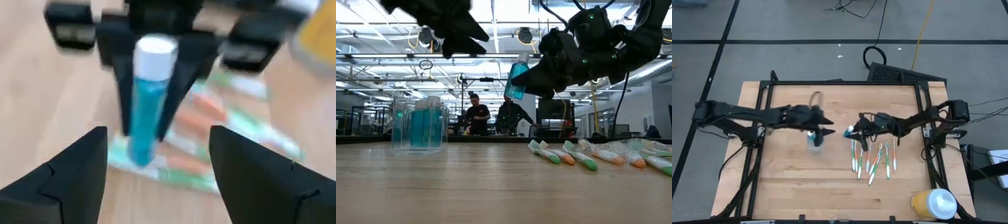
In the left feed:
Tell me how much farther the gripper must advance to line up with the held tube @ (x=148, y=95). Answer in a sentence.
The gripper's remaining advance to be level with the held tube @ (x=148, y=95) is 6.7 cm.
